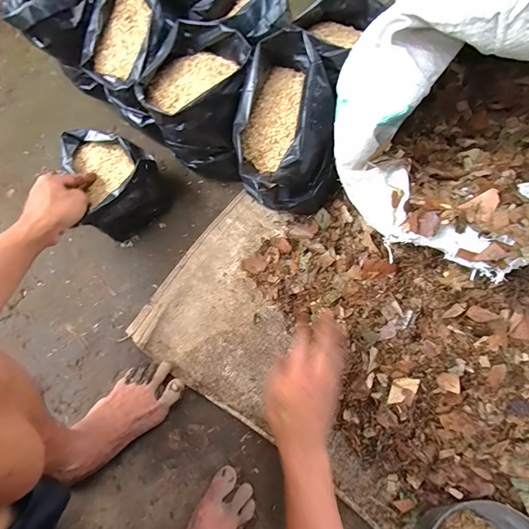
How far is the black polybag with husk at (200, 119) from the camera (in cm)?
59.3
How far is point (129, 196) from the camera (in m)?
0.537
